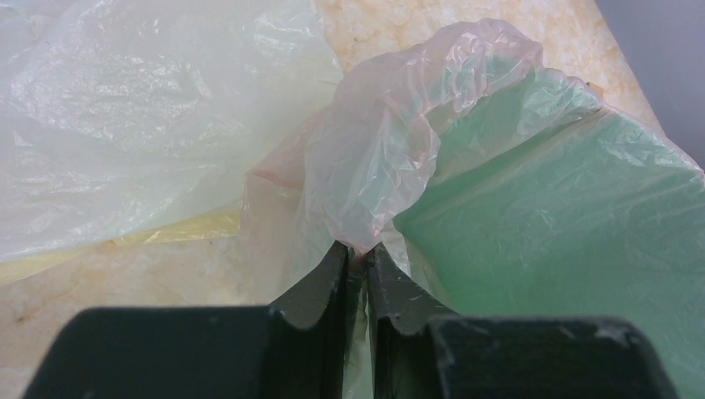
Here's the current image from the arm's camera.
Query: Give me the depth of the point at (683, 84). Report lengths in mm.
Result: ~604 millimeters
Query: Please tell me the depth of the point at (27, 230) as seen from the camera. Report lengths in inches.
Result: ~7.9 inches
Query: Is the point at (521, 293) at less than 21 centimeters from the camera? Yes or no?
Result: no
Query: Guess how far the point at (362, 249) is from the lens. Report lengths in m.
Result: ~0.130 meters
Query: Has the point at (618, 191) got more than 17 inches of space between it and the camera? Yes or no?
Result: no
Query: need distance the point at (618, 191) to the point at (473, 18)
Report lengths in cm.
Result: ~37.0 centimeters
